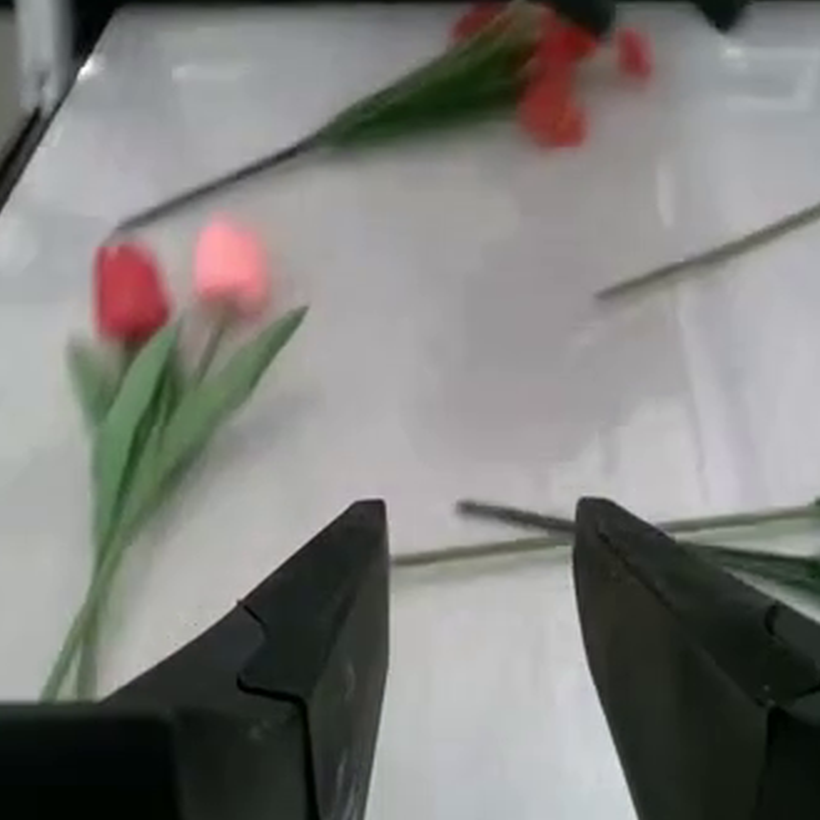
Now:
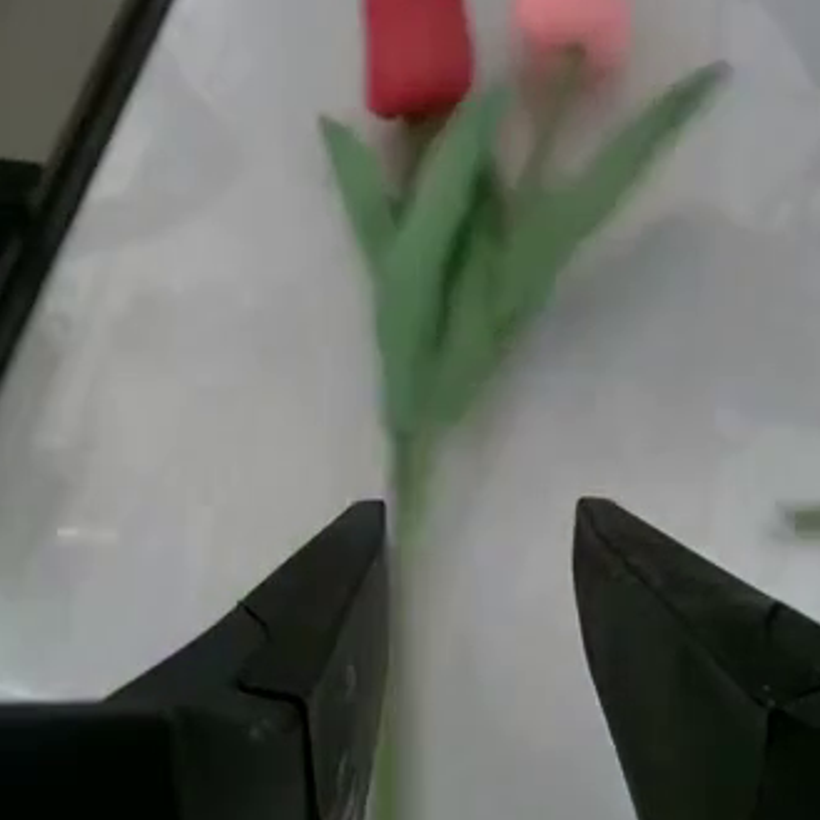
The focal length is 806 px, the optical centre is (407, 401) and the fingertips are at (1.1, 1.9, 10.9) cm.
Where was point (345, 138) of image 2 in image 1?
[83, 349]
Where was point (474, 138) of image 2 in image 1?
[165, 349]
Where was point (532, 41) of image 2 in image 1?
[204, 292]
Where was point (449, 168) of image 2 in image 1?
[142, 371]
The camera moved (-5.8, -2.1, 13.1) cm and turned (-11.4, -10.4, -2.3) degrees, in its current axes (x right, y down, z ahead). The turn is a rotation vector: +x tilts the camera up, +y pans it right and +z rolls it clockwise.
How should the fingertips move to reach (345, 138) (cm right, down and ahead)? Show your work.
In image 1: (83, 349)
Lens distortion: small
Corrected for the turn = (83, 349) rotated by (11.4, 10.4, 2.3) degrees = (241, 181)
Disparity in x = 241 - 345 = -104 px
Pixels from centre = 241 - 407 = -166 px
Depth = (focal length * move right - pixels from centre * move ahead) / disparity = (806 * (-5.8) - (-166) * 13.1) / (-104) = (-4674.8 - (-2174.6)) / (-104) = -2500.2 / (-104) = 24.0 cm
Right of the camera = (x - centre x) * depth / focal length = (345 - 407) * 24.0 / 806 = -1.8 cm
Down from the camera = (y - centre y) * depth / focal length = (138 - 401) * 24.0 / 806 = -7.8 cm
From the fingertips = (right, down, depth) - fingertips = (-1.8, -7.8, 24.0) - (1.1, 1.9, 10.9) = (-2.9, -9.7, 13.1) cm
If I closed now, would that point be between the fingertips? no
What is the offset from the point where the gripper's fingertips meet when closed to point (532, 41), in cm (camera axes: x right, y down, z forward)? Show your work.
In image 1: (204, 292)
Lens distortion: small
Corrected for the turn = (204, 292) rotated by (11.4, 10.4, 2.3) degrees = (357, 122)
Disparity in x = 357 - 532 = -175 px
Pixels from centre = 357 - 407 = -50 px
Depth = (focal length * move right - pixels from centre * move ahead) / disparity = (806 * (-5.8) - (-50) * 13.1) / (-175) = (-4674.8 - (-655)) / (-175) = -4019.8 / (-175) = 23.0 cm
Right of the camera = (x - centre x) * depth / focal length = (532 - 407) * 23.0 / 806 = 3.6 cm
Down from the camera = (y - centre y) * depth / focal length = (41 - 401) * 23.0 / 806 = -10.3 cm
From the fingertips = (right, down, depth) - fingertips = (3.6, -10.3, 23.0) - (1.1, 1.9, 10.9) = (2.5, -12.2, 12.1) cm
If I closed now, would that point be between the fingertips? no
